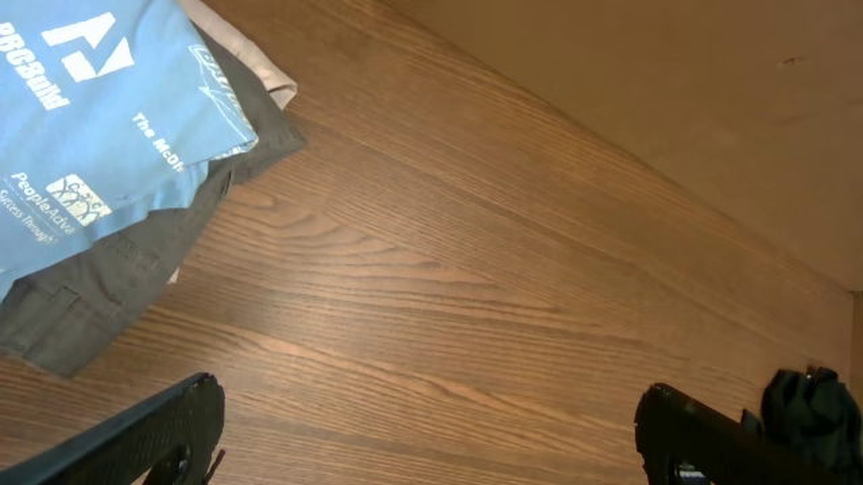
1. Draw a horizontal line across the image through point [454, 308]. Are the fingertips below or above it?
The fingertips appear below point [454, 308] in the image.
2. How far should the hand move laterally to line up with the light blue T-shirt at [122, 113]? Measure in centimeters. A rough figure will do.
Close to 21 cm to the left.
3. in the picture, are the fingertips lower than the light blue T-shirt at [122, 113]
Yes.
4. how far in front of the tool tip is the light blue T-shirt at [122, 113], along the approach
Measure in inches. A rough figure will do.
9 in in the pointing direction.
